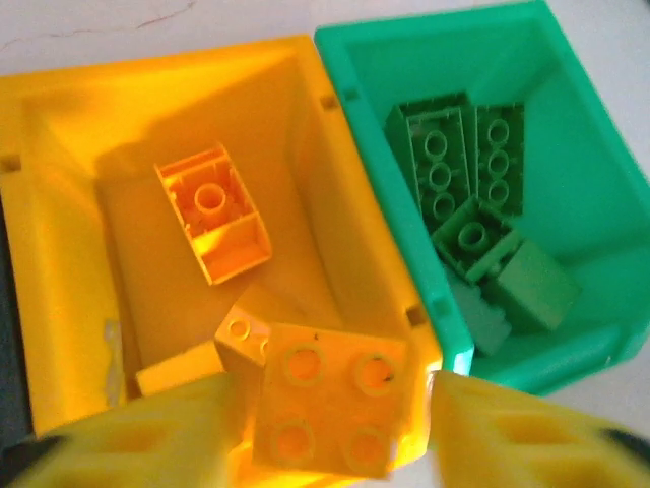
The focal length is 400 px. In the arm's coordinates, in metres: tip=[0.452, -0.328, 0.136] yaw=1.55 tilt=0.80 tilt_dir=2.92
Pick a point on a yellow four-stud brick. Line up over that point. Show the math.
Yellow four-stud brick: pixel (330, 407)
Going straight down, the gripper lands at: (332, 392)
Error right in the image ≈ -0.003 m
Error up in the image ≈ -0.003 m
Image right, in the arm's axes = (cos(yaw), sin(yaw)) = (cos(1.55), sin(1.55)) = (0.021, 1.000)
Image up, in the arm's axes = (-sin(yaw), cos(yaw)) = (-1.000, 0.021)
Move = error right × image right + error up × image up = -0.003 × (0.021, 1.000) + (-0.003) × (-1.000, 0.021) = (0.003, -0.003) m
Goal = tip + move = (0.452, -0.328) + (0.003, -0.003) = (0.455, -0.331) m
Length of the move = √(0.003² + (-0.003)²) = 0.004 m
Already lined up (within 0.02 m)? 0.004 < 0.02, so yes
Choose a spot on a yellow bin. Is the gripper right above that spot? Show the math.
Yellow bin: pixel (61, 254)
Going straight down, the gripper lands at: (332, 392)
Error right in the image ≈ -0.084 m
Error up in the image ≈ 0.042 m
Image right, in the arm's axes = (cos(yaw), sin(yaw)) = (cos(1.55), sin(1.55)) = (0.021, 1.000)
Image up, in the arm's axes = (-sin(yaw), cos(yaw)) = (-1.000, 0.021)
Move = error right × image right + error up × image up = -0.084 × (0.021, 1.000) + 0.042 × (-1.000, 0.021) = (-0.044, -0.083) m
Goal = tip + move = (0.452, -0.328) + (-0.044, -0.083) = (0.408, -0.411) m
Length of the move = √((-0.044)² + (-0.083)²) = 0.094 m
Lined up (within 0.02 m)? 0.094 ≥ 0.02, so no
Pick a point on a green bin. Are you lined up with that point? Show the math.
Green bin: pixel (579, 153)
Going straight down, the gripper lands at: (332, 392)
Error right in the image ≈ 0.128 m
Error up in the image ≈ 0.103 m
Image right, in the arm's axes = (cos(yaw), sin(yaw)) = (cos(1.55), sin(1.55)) = (0.021, 1.000)
Image up, in the arm's axes = (-sin(yaw), cos(yaw)) = (-1.000, 0.021)
Move = error right × image right + error up × image up = 0.128 × (0.021, 1.000) + 0.103 × (-1.000, 0.021) = (-0.100, 0.130) m
Goal = tip + move = (0.452, -0.328) + (-0.100, 0.130) = (0.352, -0.198) m
Length of the move = √((-0.100)² + 0.130²) = 0.164 m
Lined up (within 0.02 m)? 0.164 ≥ 0.02, so no
